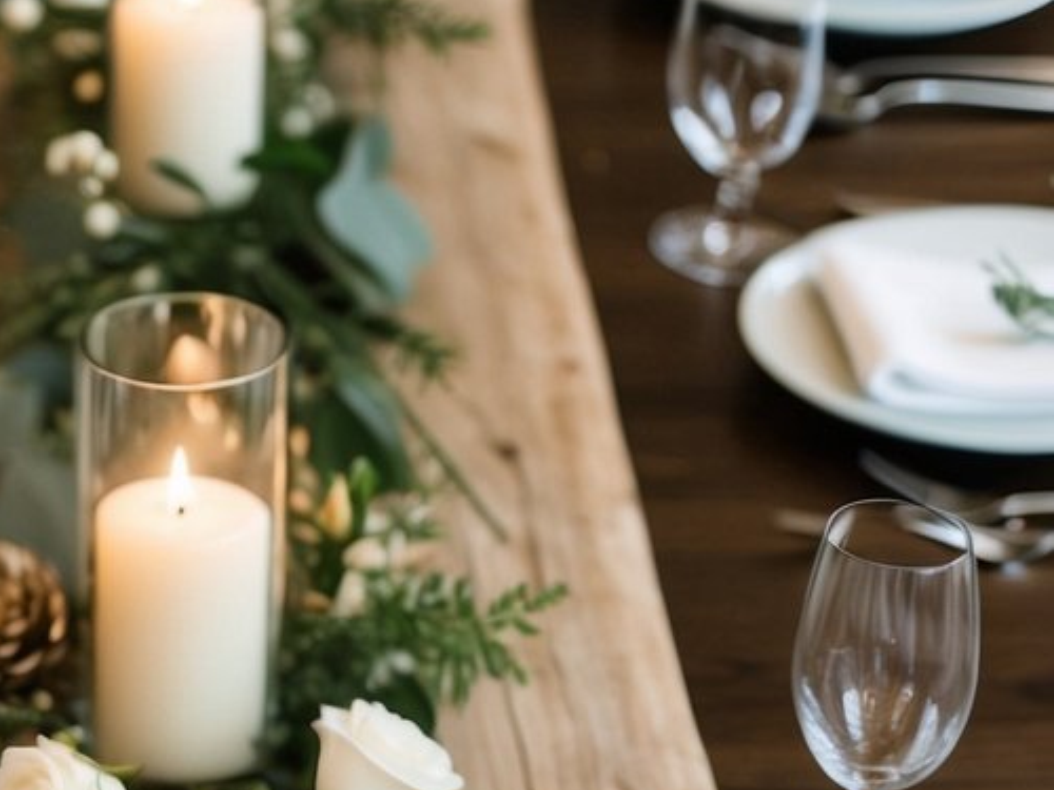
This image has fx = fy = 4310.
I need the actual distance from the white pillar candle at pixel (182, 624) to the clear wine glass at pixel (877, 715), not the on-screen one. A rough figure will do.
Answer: ~0.3 m
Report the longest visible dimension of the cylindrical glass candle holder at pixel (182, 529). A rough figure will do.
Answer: ~0.2 m
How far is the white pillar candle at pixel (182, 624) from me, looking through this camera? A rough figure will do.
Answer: ~1.7 m
